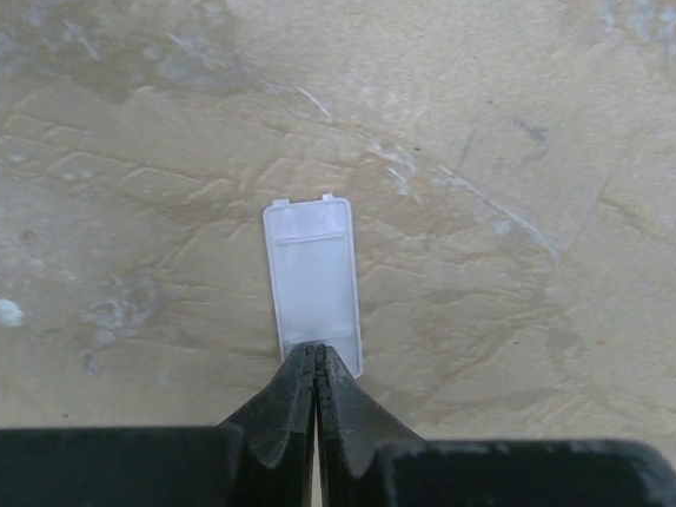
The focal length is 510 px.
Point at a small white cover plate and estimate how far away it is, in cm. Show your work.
Pixel: (315, 285)
Edge pixels: (272, 291), (357, 284)
Size in pixels = sqrt((357 - 272)^2 + (291 - 284)^2) = 85 px
True size ≈ 2.5 cm
Distance from the camera = focal length * true size / size in pixels = 510 * 2.5 / 85 = 15.0 cm
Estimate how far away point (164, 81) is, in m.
0.13
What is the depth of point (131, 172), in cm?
13.2
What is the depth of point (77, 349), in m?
0.14
